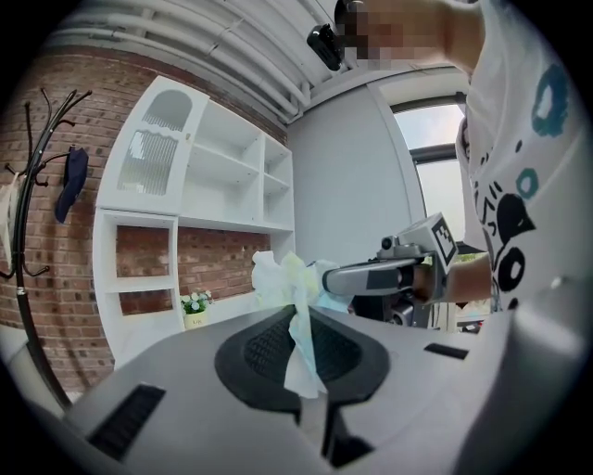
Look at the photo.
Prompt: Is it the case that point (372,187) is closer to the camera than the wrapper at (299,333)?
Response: Nope

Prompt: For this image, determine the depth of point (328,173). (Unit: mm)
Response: 1164 mm

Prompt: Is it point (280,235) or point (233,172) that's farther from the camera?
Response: Point (280,235)

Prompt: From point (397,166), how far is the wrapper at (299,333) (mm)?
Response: 1212 mm

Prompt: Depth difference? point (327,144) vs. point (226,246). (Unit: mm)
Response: 288 mm

